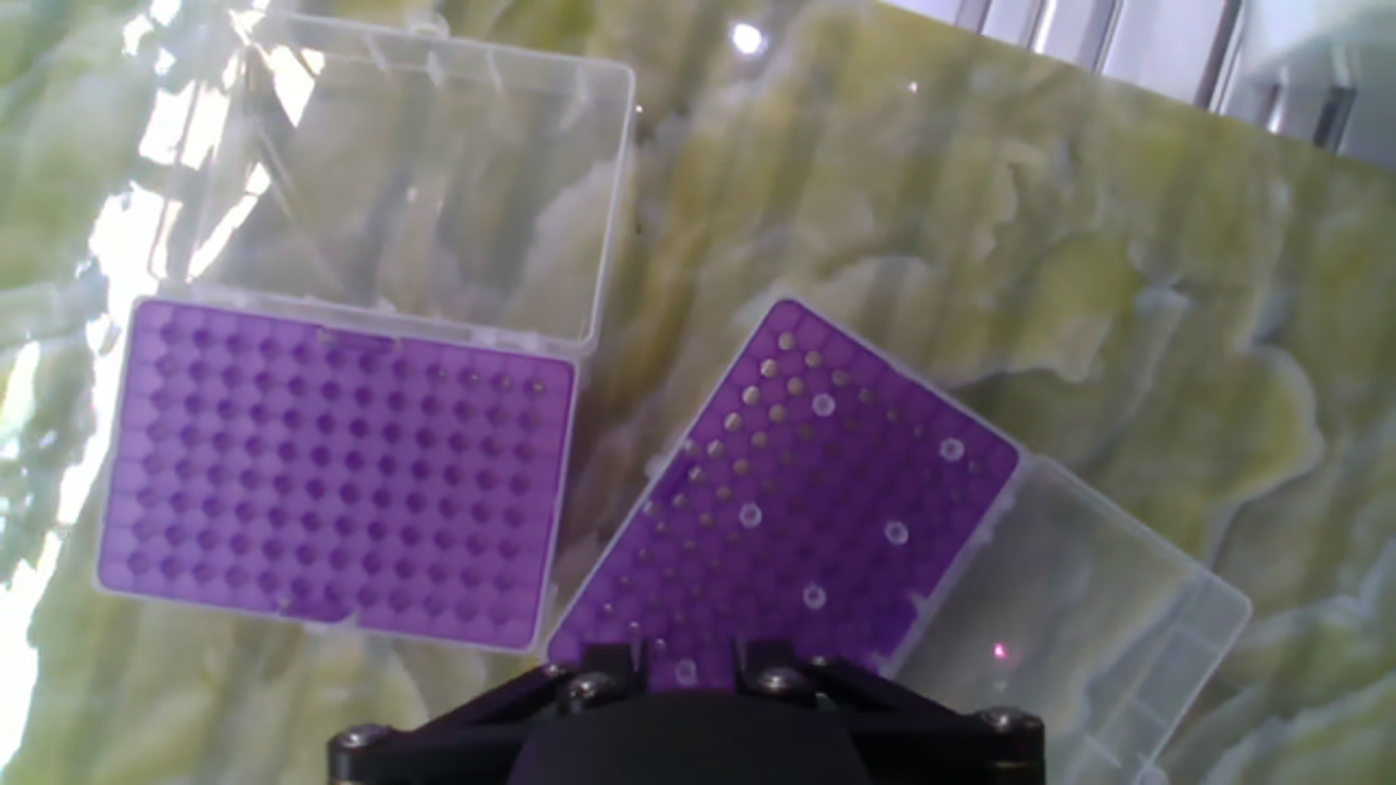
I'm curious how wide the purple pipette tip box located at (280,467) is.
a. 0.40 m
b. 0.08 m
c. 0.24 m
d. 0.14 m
b.
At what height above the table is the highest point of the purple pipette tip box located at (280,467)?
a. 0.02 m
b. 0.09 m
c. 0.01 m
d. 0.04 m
d.
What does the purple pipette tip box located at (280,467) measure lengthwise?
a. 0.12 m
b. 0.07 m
a.
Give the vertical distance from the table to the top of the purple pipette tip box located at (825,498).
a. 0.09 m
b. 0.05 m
b.
